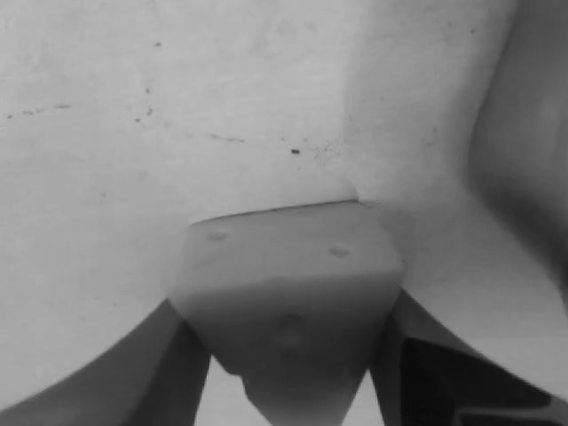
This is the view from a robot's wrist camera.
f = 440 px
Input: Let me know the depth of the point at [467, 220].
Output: 129 mm
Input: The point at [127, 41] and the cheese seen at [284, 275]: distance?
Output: 61 mm
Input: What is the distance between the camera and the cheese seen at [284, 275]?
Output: 87 mm
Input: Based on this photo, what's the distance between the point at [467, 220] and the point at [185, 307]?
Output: 85 mm
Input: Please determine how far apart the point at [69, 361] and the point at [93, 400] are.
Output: 80 mm
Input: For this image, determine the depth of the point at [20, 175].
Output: 106 mm
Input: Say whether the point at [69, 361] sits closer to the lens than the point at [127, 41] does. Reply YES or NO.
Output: NO
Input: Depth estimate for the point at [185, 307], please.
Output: 88 mm
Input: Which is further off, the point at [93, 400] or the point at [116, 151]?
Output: The point at [116, 151]
